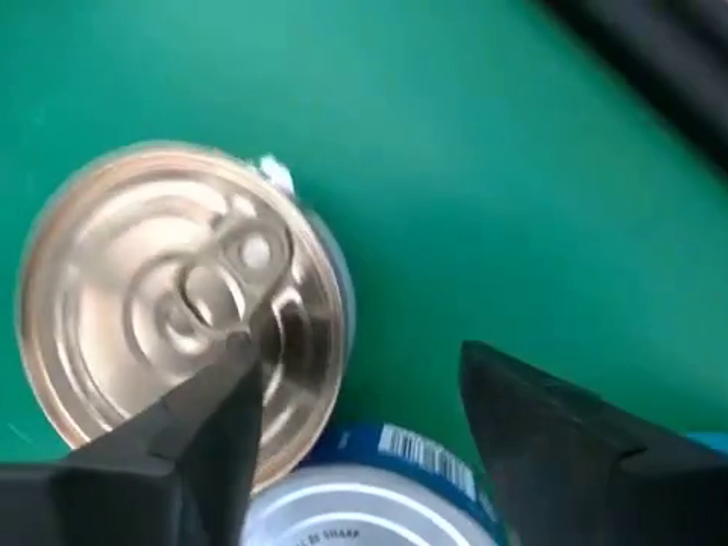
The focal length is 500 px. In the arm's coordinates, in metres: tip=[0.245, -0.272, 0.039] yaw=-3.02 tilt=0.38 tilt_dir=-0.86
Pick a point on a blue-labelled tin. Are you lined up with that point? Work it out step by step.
Blue-labelled tin: pixel (357, 493)
Going straight down, the gripper lands at: (380, 331)
Gap right in the image ≈ -0.002 m
Gap up in the image ≈ -0.036 m
Image right, in the arm's axes = (cos(yaw), sin(yaw)) = (cos(-3.02), sin(-3.02)) = (-0.993, -0.121)
Image up, in the arm's axes = (-sin(yaw), cos(yaw)) = (0.121, -0.993)
Move = gap right × image right + gap up × image up = -0.002 × (-0.993, -0.121) + (-0.036) × (0.121, -0.993) = (-0.002, 0.036) m
Goal = tip + move = (0.245, -0.272) + (-0.002, 0.036) = (0.243, -0.236) m
Distance to move = √((-0.002)² + 0.036²) = 0.036 m
Lined up (within 0.02 m)? 0.036 ≥ 0.02, so no
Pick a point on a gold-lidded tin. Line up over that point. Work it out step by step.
Gold-lidded tin: pixel (182, 320)
Going straight down, the gripper lands at: (380, 331)
Gap right in the image ≈ -0.043 m
Gap up in the image ≈ 0.007 m
Image right, in the arm's axes = (cos(yaw), sin(yaw)) = (cos(-3.02), sin(-3.02)) = (-0.993, -0.121)
Image up, in the arm's axes = (-sin(yaw), cos(yaw)) = (0.121, -0.993)
Move = gap right × image right + gap up × image up = -0.043 × (-0.993, -0.121) + 0.007 × (0.121, -0.993) = (0.044, -0.002) m
Goal = tip + move = (0.245, -0.272) + (0.044, -0.002) = (0.289, -0.274) m
Distance to move = √(0.044² + (-0.002)²) = 0.044 m
Already lined up (within 0.02 m)? 0.044 ≥ 0.02, so no
